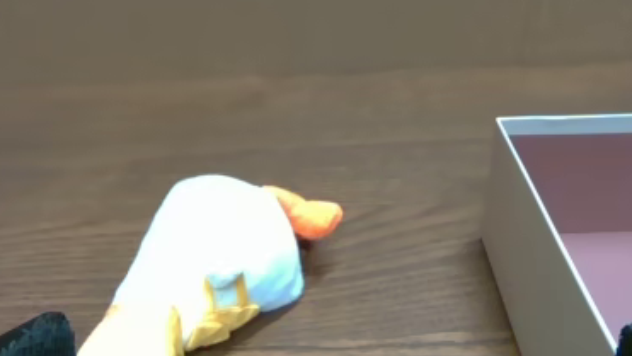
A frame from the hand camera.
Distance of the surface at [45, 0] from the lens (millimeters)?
564 mm
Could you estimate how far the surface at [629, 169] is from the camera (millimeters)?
337 mm
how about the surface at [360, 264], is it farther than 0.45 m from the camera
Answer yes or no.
no
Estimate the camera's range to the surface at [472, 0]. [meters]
0.567 m
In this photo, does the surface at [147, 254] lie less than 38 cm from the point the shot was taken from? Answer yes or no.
yes
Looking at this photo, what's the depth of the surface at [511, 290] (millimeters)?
302 mm
